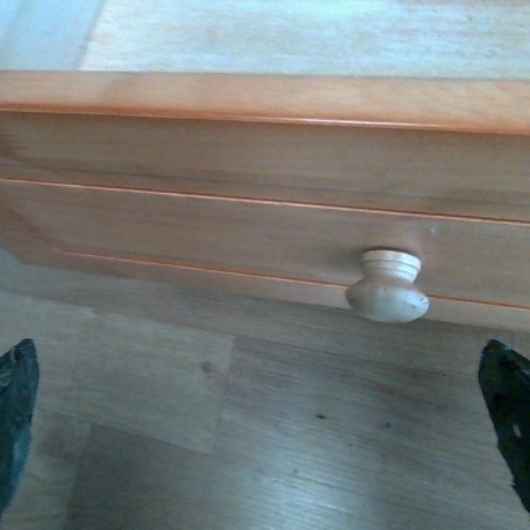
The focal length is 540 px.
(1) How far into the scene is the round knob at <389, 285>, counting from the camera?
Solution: 163 millimetres
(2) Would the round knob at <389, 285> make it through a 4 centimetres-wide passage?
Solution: yes
